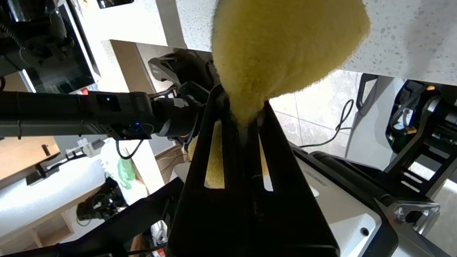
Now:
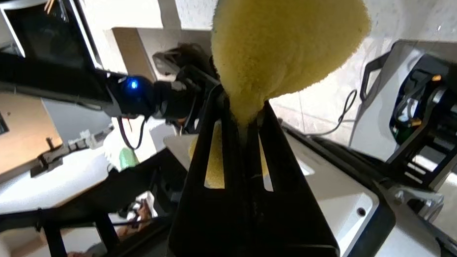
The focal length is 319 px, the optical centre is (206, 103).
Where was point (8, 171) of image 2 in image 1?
[3, 179]
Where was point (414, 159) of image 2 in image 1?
[411, 167]
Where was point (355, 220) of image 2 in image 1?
[358, 239]
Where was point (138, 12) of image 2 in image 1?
[138, 28]
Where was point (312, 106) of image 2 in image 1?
[308, 112]
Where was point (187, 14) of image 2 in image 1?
[191, 35]
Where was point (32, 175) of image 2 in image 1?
[28, 182]
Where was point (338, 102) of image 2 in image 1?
[334, 108]
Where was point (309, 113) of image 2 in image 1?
[306, 119]
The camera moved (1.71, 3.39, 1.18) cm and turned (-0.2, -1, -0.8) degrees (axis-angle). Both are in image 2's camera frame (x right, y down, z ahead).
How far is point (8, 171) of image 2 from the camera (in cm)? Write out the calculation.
Same point in image 1: (3, 179)
Lens distortion: small
With the camera's turn undone = (3, 179) rotated by (0.2, 1, 0.8) degrees = (10, 174)
Disparity in y = 174 − 171 = 3 px, too small to triangulate
Depth ≈ 313.4 cm
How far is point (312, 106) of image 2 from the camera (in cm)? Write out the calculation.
Same point in image 1: (308, 112)
Lens distortion: small
With the camera's turn undone = (308, 112) rotated by (0.2, 1, 0.8) degrees = (314, 112)
Disparity in y = 112 − 106 = 6 px, too small to triangulate
Depth ≈ 163.1 cm
